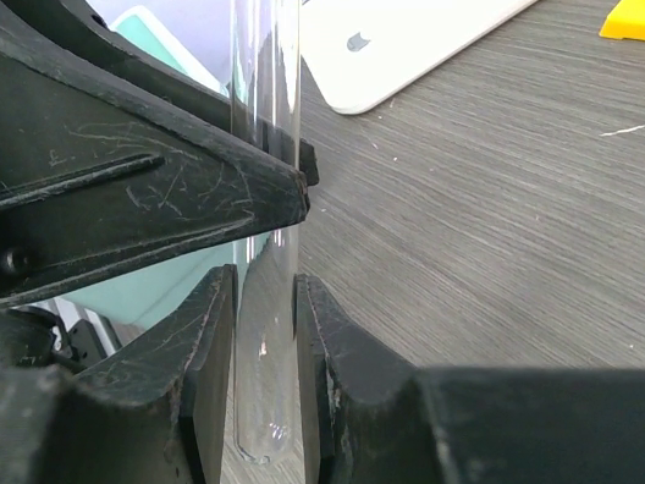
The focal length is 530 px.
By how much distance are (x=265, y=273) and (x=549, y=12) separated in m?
0.411

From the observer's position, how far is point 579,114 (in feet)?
1.251

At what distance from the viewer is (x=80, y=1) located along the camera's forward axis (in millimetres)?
150

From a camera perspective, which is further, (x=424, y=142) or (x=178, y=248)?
(x=424, y=142)

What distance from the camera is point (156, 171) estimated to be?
0.121 metres

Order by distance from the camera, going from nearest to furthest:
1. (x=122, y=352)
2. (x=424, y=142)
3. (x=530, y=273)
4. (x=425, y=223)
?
(x=122, y=352) → (x=530, y=273) → (x=425, y=223) → (x=424, y=142)

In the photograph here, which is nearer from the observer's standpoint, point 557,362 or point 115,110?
point 115,110

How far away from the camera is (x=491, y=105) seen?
422 mm

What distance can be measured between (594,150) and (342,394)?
0.350 m

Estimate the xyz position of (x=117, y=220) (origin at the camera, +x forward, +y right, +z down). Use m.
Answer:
(0.125, -0.050, -0.005)

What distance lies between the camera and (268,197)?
0.408 feet

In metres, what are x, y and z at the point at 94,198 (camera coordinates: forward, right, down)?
(0.123, -0.055, -0.010)

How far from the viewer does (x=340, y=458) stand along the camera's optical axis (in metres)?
0.071

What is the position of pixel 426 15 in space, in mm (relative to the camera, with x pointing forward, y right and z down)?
(512, 100, -219)

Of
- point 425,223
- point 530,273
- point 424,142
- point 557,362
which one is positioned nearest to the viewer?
point 557,362

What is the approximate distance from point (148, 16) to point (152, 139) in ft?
1.443

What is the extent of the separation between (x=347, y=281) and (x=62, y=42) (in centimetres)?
29.0

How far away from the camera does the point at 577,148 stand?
1.210ft

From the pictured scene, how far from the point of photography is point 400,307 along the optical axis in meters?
0.371

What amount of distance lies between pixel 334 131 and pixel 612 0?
0.240 meters

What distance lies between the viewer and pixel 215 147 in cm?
11.9

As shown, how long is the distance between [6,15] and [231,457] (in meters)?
0.331

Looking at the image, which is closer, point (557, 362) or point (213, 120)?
point (213, 120)
